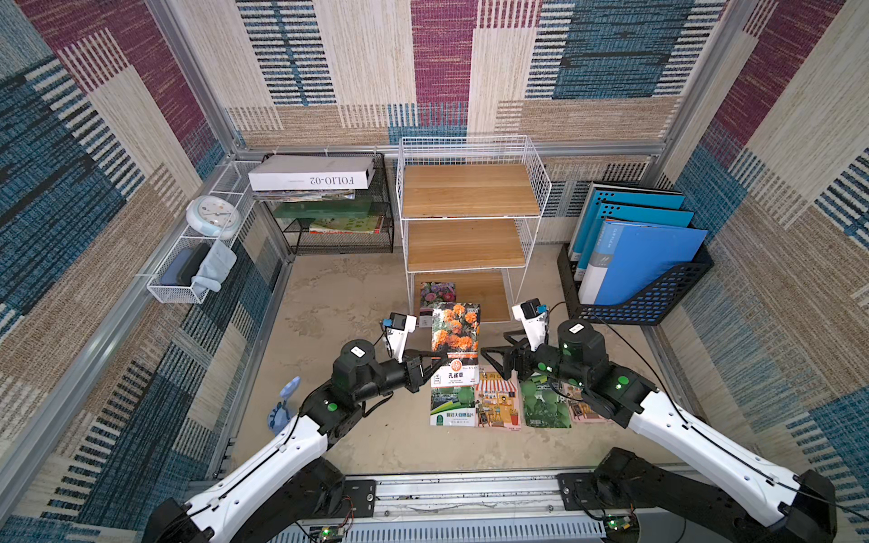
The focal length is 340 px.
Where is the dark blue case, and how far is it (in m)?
(185, 264), 0.662 m
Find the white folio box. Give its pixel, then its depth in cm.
(270, 172), 84.1 cm
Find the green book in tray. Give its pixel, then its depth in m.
(359, 208), 1.033 m
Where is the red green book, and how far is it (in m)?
(362, 225), 1.028 m
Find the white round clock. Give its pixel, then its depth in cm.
(214, 216), 76.5 cm
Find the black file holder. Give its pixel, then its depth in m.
(651, 303), 0.940 m
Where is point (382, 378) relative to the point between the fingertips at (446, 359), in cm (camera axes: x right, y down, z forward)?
-11.8, 1.7, -8.1
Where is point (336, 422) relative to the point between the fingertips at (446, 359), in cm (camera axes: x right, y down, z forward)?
-17.8, 6.6, -16.1
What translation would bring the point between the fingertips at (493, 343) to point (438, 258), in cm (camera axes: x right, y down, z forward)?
-11.7, -19.0, 13.5
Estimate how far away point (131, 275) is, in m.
0.64
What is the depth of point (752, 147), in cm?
71.7
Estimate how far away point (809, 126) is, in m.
0.61
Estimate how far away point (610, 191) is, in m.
0.93
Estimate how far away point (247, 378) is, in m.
0.99
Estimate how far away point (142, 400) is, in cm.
66.1
